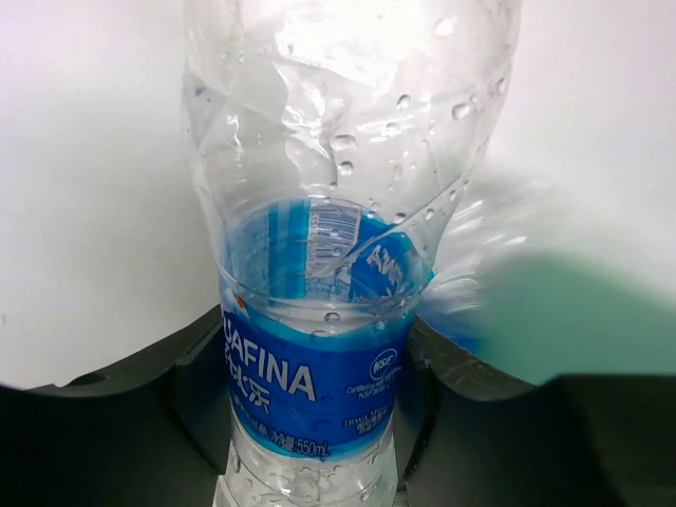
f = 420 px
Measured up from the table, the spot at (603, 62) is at 0.0 centimetres.
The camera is 28.5 centimetres above the table.
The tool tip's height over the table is 14.9 centimetres.
